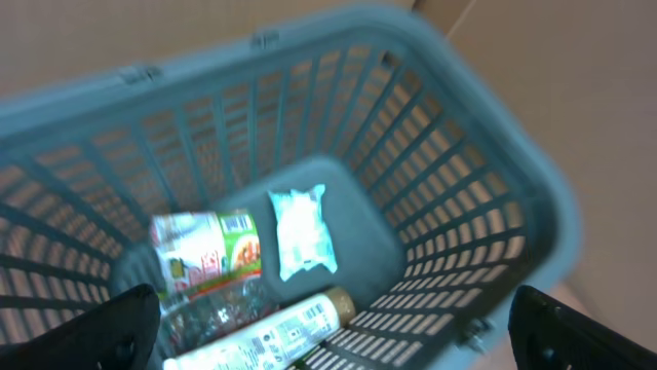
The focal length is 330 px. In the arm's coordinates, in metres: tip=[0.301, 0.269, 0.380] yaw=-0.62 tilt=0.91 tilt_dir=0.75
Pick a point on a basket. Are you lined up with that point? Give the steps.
Basket: pixel (339, 102)
Going straight down, the gripper lands at: (256, 329)
Error right in the picture ≈ 0.068 m
Error up in the picture ≈ 0.256 m
Picture right, in the arm's axes = (cos(yaw), sin(yaw)) = (cos(-0.62), sin(-0.62)) = (0.814, -0.581)
Picture up, in the arm's axes = (-sin(yaw), cos(yaw)) = (0.581, 0.814)
Move = error right × picture right + error up × picture up = 0.068 × (0.814, -0.581) + 0.256 × (0.581, 0.814) = (0.204, 0.169) m
Target = tip + move = (0.301, 0.269) + (0.204, 0.169) = (0.505, 0.438) m
Length of the move = √(0.204² + 0.169²) = 0.265 m
Lined up (within 0.02 m)? 0.265 ≥ 0.02, so no
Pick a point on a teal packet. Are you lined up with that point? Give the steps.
Teal packet: pixel (306, 252)
Going straight down, the gripper lands at: (256, 329)
Error right in the picture ≈ 0.056 m
Error up in the picture ≈ 0.095 m
Picture right, in the arm's axes = (cos(yaw), sin(yaw)) = (cos(-0.62), sin(-0.62)) = (0.814, -0.581)
Picture up, in the arm's axes = (-sin(yaw), cos(yaw)) = (0.581, 0.814)
Move = error right × picture right + error up × picture up = 0.056 × (0.814, -0.581) + 0.095 × (0.581, 0.814) = (0.101, 0.045) m
Target = tip + move = (0.301, 0.269) + (0.101, 0.045) = (0.402, 0.314) m
Length of the move = √(0.101² + 0.045²) = 0.111 m
Lined up (within 0.02 m)? 0.111 ≥ 0.02, so no
